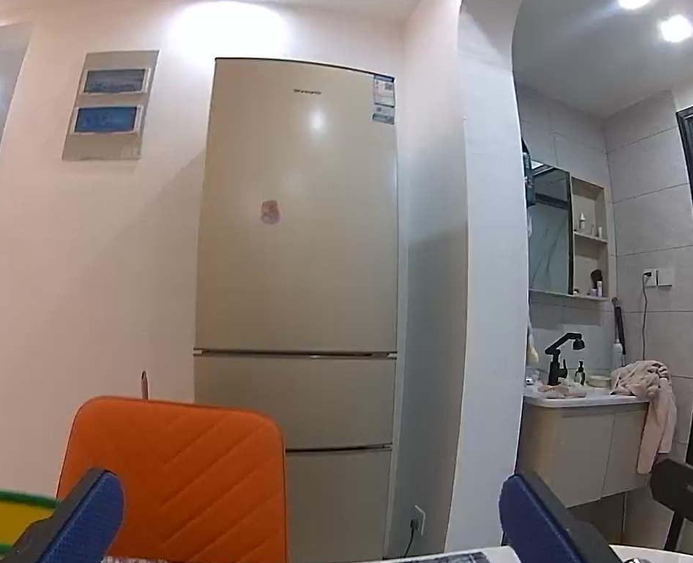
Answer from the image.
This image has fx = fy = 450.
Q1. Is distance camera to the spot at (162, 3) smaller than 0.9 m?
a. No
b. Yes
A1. a

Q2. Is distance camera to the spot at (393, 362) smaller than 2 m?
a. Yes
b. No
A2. a

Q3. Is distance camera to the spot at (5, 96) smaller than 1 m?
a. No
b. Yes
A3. a

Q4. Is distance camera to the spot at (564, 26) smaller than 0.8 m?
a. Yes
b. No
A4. b

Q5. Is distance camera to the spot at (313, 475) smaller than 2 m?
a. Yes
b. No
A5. a

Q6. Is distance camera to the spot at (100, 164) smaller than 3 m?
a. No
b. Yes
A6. b

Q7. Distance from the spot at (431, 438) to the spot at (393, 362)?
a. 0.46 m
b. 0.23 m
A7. a

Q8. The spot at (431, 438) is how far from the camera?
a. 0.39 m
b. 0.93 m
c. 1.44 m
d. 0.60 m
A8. c

